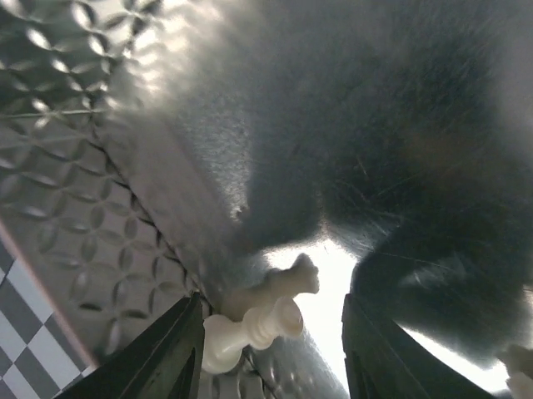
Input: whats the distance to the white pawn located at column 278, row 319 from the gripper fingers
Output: 0.3 centimetres.
